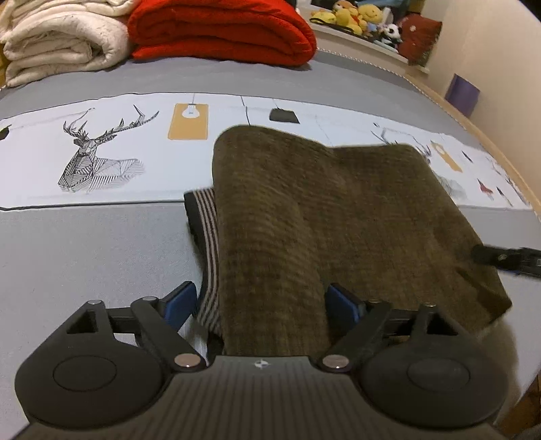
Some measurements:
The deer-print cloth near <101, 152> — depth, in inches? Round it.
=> 11 in
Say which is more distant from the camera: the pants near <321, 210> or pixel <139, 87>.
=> Pixel <139, 87>
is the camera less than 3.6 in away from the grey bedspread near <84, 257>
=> No
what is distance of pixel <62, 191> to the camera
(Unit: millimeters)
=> 235 mm
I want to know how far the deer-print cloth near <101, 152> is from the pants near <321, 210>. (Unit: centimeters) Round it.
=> 30 cm
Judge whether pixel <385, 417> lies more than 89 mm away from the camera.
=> No
